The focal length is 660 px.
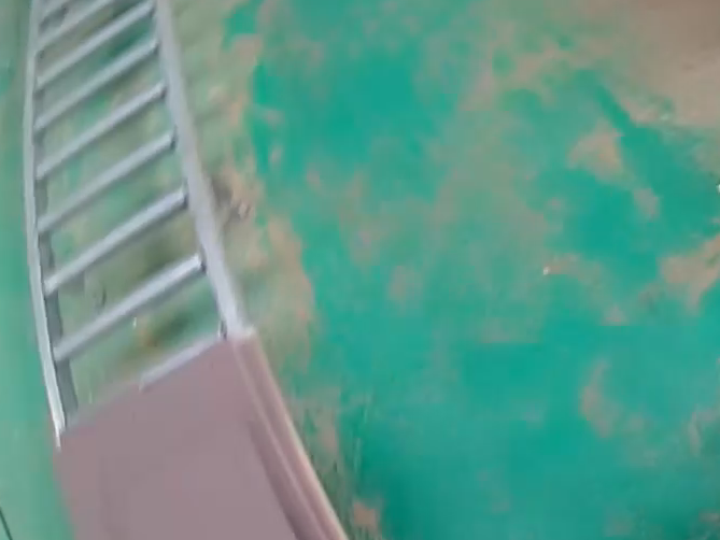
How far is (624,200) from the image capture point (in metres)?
1.458

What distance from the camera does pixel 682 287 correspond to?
1.333m

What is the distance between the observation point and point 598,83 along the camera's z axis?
1634mm

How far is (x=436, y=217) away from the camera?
1.615 meters

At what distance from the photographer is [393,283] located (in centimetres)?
159.7

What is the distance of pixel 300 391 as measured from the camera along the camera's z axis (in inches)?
62.09

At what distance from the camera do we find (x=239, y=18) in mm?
2150

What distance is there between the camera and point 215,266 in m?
1.432

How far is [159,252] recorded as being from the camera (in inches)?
75.20
